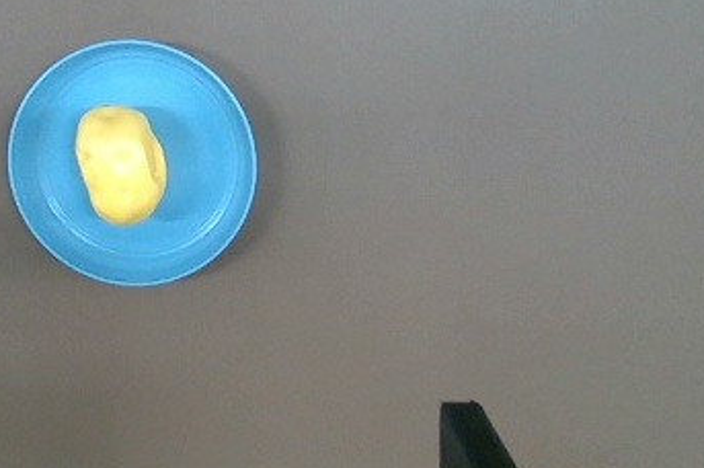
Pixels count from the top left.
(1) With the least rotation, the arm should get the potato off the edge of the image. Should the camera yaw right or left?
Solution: right
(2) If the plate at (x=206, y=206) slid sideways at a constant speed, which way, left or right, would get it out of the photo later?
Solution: right
